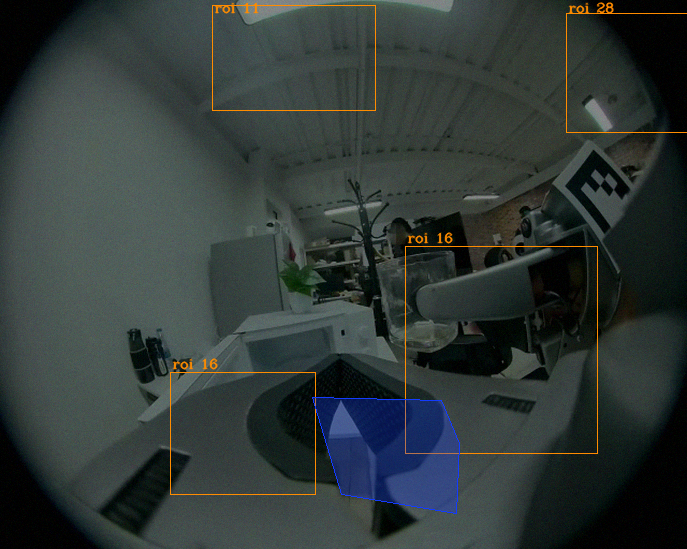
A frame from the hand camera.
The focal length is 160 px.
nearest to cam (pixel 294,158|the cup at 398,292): the cup at 398,292
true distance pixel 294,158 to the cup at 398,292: 2.64 m
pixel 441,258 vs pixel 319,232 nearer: pixel 441,258
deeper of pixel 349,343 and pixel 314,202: pixel 314,202
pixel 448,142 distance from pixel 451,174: 1.04 m
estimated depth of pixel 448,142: 1.88 m
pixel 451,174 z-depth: 2.72 m
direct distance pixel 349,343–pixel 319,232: 3.77 m
